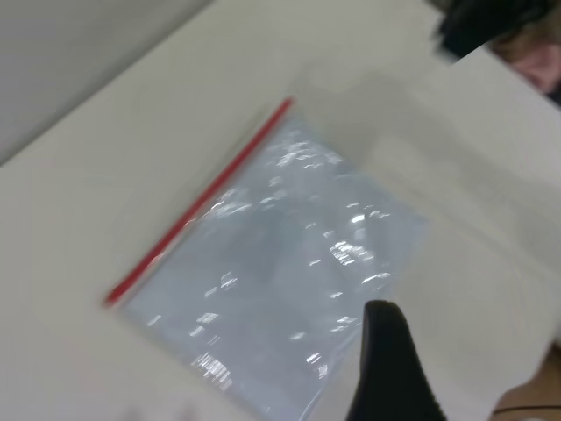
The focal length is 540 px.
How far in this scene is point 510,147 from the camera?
75.0 centimetres

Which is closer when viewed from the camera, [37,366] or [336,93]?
[37,366]

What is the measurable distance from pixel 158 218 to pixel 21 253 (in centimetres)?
13.3

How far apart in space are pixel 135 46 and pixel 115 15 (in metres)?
0.065

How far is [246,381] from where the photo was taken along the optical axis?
54.8cm

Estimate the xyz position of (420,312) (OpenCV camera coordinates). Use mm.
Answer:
(155, 111, 625)

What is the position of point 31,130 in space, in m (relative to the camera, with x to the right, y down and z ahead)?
(-0.263, -0.090, 0.560)

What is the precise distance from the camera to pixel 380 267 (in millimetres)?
631

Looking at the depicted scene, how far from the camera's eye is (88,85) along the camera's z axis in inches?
23.21

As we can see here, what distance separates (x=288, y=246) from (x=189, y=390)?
187mm

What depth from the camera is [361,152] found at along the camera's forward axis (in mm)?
682

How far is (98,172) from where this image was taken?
57.1cm

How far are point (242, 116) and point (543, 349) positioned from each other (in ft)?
1.514

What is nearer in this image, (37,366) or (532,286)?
(37,366)

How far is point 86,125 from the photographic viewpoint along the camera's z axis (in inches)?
23.15

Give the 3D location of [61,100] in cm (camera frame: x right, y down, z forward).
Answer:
(-23.6, -12.2, 56.9)

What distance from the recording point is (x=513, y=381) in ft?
2.065

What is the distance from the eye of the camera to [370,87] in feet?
2.356

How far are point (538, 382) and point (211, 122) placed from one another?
1.619 ft

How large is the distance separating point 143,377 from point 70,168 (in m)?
0.227
